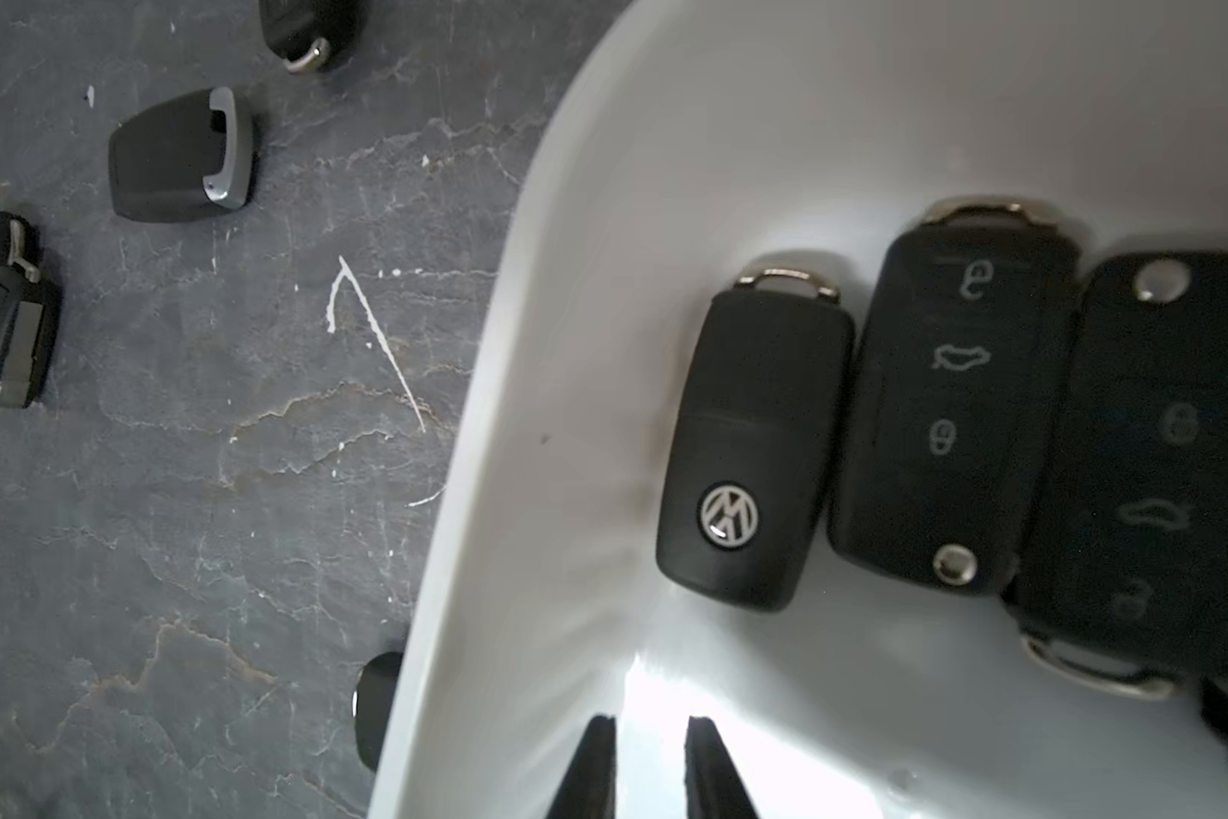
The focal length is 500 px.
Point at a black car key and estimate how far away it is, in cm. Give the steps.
Position in the image: (749, 469)
Edge pixels: (676, 424), (830, 461)
Span in pixels = sqrt((830 - 676)^2 + (461 - 424)^2) = 158 px
Actual span: about 3.2 cm
Depth = focal length * actual span / span in pixels = 500 * 3.2 / 158 = 10.1 cm
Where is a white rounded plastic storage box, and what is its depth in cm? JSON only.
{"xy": [501, 403], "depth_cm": 7.3}
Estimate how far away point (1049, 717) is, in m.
0.096
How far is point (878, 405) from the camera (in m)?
0.095
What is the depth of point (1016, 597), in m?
0.088
